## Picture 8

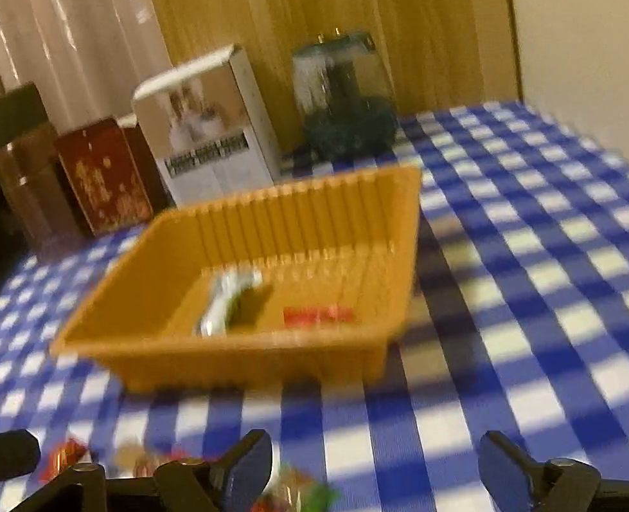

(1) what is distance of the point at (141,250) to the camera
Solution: roughly 441 mm
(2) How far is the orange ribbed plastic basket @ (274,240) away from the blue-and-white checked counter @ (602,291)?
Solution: roughly 290 mm
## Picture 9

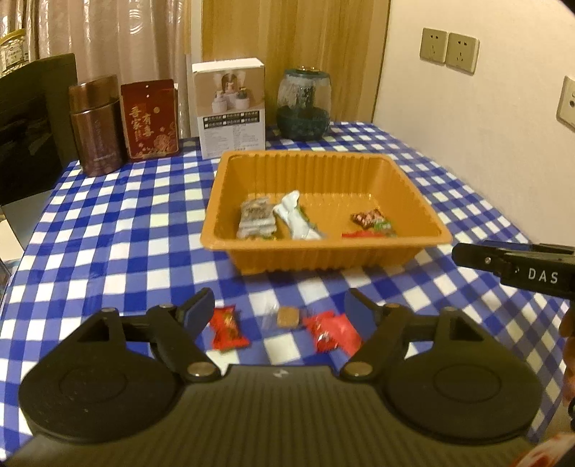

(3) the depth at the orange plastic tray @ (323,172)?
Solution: roughly 414 mm
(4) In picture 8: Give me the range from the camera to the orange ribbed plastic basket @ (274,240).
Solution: roughly 455 mm
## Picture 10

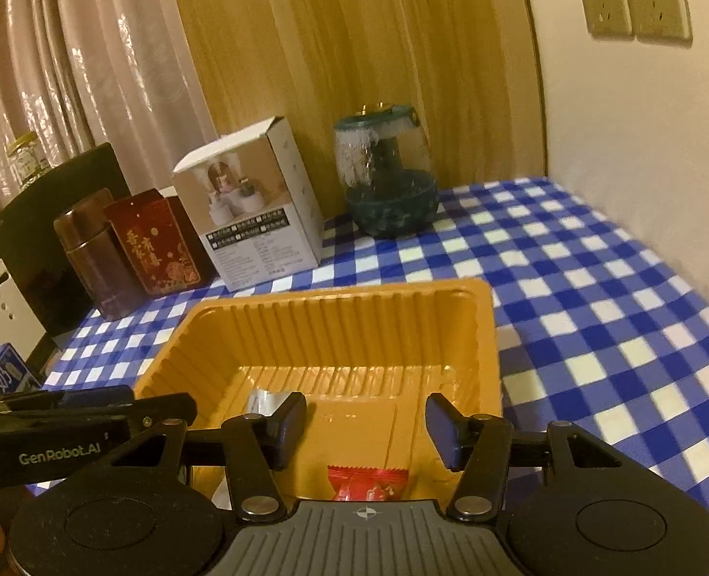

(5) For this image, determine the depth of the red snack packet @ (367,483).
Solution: roughly 193 mm
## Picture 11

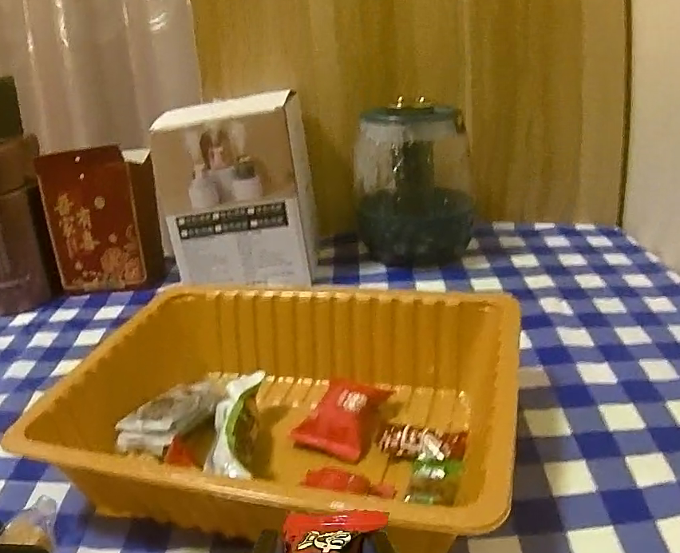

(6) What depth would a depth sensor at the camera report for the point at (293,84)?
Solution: roughly 658 mm
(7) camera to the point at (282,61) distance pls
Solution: roughly 648 mm
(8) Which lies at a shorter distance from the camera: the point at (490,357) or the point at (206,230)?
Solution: the point at (490,357)
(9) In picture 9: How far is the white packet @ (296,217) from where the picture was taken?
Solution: roughly 339 mm
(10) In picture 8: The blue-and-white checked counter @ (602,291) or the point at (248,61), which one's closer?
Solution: the blue-and-white checked counter @ (602,291)
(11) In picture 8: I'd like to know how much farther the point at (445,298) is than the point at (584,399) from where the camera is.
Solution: roughly 113 mm
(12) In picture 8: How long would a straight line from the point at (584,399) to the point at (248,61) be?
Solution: roughly 595 mm
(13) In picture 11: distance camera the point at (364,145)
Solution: roughly 592 mm
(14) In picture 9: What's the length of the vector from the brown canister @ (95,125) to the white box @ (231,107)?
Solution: roughly 269 mm
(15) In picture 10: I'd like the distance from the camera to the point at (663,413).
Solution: roughly 178 mm
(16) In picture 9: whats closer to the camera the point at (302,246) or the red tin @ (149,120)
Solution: the point at (302,246)
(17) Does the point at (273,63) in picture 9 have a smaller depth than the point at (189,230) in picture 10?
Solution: no
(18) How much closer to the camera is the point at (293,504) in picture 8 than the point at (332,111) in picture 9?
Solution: 482 mm
